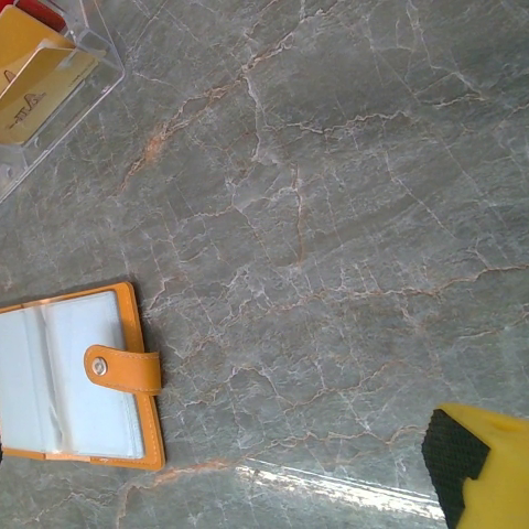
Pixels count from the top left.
the card holder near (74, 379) sideways distance from gripper (centimetres): left: 8
the card holder offset from the gripper tips along pointing direction (centimetres): 13
